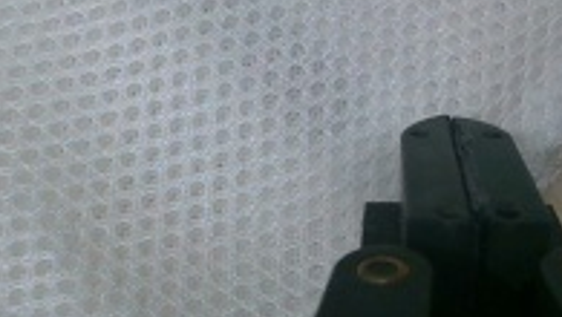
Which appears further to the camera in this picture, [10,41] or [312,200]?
[10,41]

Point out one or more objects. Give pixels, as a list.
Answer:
- mesh (223, 4)

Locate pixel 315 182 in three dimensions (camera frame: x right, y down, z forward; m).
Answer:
(0.006, 0.004, 0.102)

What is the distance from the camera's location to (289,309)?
0.335ft

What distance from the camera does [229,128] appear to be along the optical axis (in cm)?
10.8

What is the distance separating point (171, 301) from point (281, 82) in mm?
40

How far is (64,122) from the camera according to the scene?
0.391 ft

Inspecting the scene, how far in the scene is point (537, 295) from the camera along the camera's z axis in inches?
2.59

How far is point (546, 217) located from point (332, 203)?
40mm

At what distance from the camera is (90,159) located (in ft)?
0.382

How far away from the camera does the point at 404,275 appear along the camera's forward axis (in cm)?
6.7

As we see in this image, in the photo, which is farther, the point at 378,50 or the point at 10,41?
the point at 10,41

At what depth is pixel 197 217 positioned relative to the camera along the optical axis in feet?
0.355

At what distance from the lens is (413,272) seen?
0.220ft

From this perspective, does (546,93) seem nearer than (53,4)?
Yes

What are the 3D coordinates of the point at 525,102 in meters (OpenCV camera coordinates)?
(0.038, -0.009, 0.092)

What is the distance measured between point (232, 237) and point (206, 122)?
0.78 inches

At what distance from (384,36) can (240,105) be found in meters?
0.027
